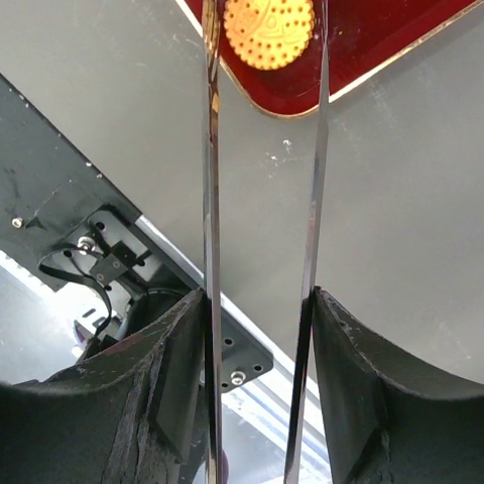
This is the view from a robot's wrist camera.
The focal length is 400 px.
Prompt: In terms of horizontal position, is the red tray at column 373, row 32 to the right of the gripper? (Y/N)
Response: Y

Prompt: With the red tray at column 373, row 32 as reference, answer right or left: where is the orange cookie in the image?
Response: left

Prompt: Does a forward translation of 10 cm carry the gripper's fingertips past the point level with the orange cookie? (Y/N)
Response: N

